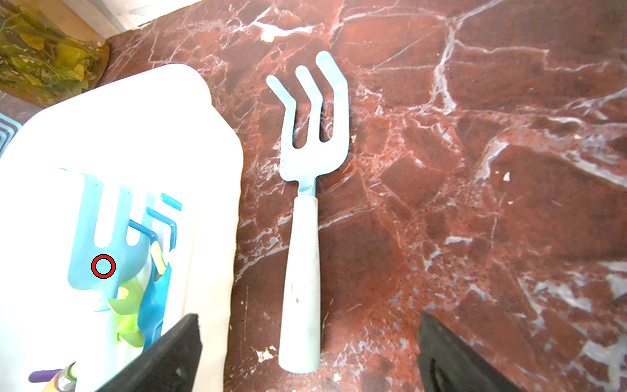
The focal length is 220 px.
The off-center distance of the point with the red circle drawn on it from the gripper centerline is 16.1cm left.
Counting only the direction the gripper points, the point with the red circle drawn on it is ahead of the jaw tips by 6.8cm.
